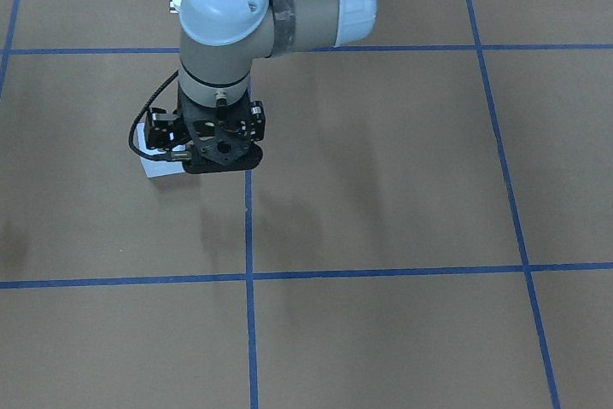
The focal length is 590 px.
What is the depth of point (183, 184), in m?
0.887
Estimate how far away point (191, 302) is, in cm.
81.6
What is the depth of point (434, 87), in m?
0.984
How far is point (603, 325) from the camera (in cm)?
82.6
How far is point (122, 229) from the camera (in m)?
0.853
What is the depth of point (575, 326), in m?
0.828
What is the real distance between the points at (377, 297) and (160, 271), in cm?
30.9
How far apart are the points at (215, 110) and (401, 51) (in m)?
0.493
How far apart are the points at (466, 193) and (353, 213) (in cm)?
18.2
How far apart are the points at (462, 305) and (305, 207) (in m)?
0.264
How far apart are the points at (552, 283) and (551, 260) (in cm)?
3.9
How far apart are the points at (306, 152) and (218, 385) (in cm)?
37.1
